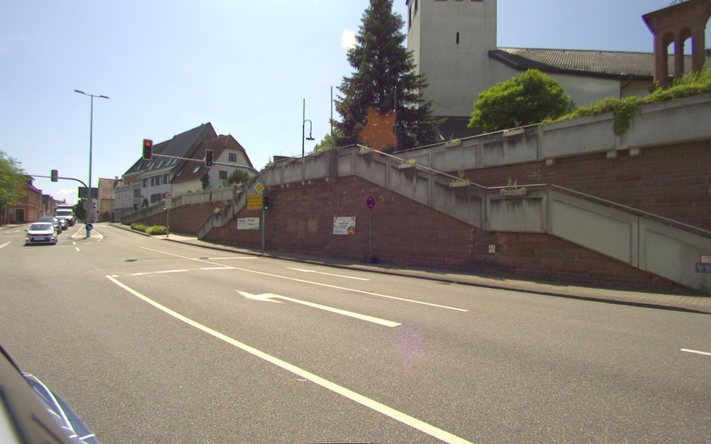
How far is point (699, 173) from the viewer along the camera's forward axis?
1065cm

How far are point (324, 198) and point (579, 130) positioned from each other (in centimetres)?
1165

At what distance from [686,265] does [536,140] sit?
6.67 m

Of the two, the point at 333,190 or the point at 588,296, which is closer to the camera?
the point at 588,296

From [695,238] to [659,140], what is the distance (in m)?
3.77

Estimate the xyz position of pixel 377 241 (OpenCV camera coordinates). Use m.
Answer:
(1.25, 0.90, 16.47)

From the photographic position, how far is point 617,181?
1212 cm

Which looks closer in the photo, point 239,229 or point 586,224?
point 586,224

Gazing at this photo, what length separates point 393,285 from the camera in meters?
11.0

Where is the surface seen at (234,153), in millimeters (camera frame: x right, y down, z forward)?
(-16990, -9649, 54346)

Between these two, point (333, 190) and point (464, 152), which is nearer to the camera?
point (464, 152)

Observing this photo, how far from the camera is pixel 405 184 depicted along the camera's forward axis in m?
15.2

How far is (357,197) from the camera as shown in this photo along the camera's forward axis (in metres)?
17.6

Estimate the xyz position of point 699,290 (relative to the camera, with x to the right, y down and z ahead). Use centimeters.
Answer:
(807, 157, 853)

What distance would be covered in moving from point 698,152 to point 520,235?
5.33 metres

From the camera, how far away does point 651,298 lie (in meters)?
8.32

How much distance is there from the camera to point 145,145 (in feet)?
61.9

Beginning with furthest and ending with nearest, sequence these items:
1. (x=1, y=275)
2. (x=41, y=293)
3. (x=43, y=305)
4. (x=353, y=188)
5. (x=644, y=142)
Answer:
(x=353, y=188) → (x=1, y=275) → (x=644, y=142) → (x=41, y=293) → (x=43, y=305)

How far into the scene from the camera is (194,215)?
4079 centimetres

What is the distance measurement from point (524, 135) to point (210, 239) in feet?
84.6

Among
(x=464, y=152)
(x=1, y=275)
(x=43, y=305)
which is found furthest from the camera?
(x=464, y=152)

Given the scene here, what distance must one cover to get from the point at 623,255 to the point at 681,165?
12.9 feet

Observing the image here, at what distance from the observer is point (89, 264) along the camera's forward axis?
609 inches
